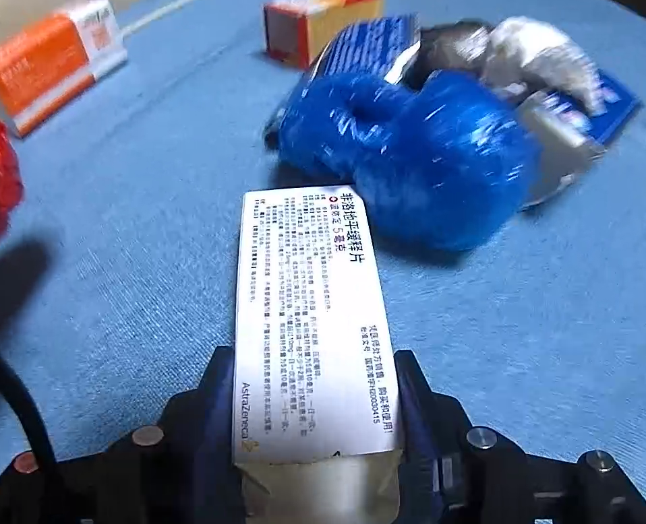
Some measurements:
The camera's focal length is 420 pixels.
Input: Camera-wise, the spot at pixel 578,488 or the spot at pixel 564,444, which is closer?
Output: The spot at pixel 578,488
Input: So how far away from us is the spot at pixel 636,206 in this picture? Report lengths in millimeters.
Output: About 173 mm
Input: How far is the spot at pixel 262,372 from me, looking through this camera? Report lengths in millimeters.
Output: About 97 mm
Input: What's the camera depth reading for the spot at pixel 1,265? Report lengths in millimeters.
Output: About 179 mm
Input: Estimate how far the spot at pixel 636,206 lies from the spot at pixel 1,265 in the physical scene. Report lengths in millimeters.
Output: About 344 mm
